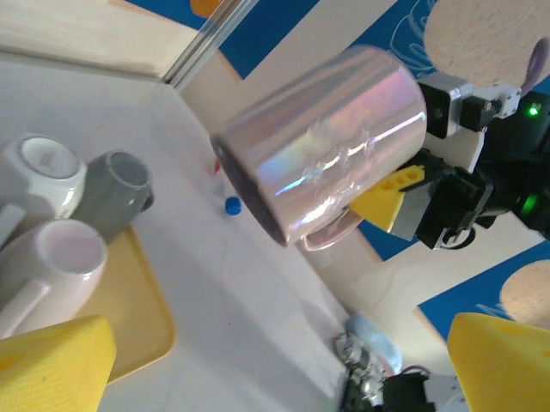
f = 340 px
- left/right shift for the grey mug located at x=117, y=195: 165 mm left
- the white mug located at x=52, y=266 depth: 241 mm
- axial distance tip to the grey mug located at x=117, y=195: 244 mm
- side shift to align with the white mug located at x=52, y=266: 163 mm left
